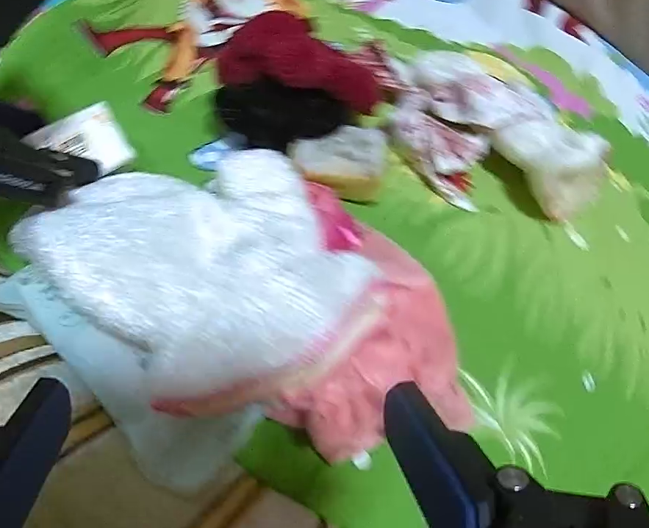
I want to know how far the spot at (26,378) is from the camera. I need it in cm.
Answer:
roughly 15.9 centimeters
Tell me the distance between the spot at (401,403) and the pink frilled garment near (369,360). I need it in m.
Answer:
roughly 0.116 meters
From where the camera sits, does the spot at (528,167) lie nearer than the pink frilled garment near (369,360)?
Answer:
no
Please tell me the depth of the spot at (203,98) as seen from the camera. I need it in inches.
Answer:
roughly 13.6 inches
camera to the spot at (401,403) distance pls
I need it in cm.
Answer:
roughly 10.7 centimeters
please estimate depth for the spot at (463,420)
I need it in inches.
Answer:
roughly 9.0 inches
